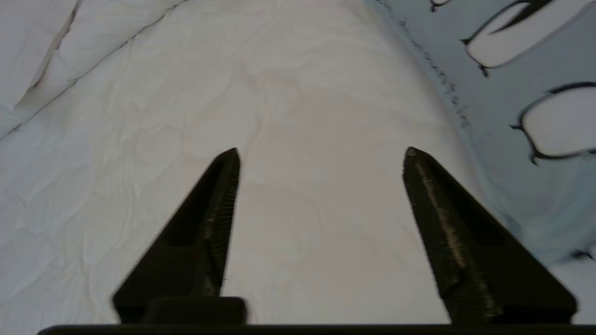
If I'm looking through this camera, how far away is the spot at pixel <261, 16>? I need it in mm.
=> 718 mm.
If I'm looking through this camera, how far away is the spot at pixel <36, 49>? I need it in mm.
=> 921 mm.
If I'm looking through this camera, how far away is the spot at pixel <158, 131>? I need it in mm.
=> 731 mm.
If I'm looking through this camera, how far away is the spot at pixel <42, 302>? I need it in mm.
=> 682 mm.
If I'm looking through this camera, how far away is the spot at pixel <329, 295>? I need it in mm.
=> 446 mm.
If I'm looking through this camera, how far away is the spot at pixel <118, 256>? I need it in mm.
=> 633 mm.
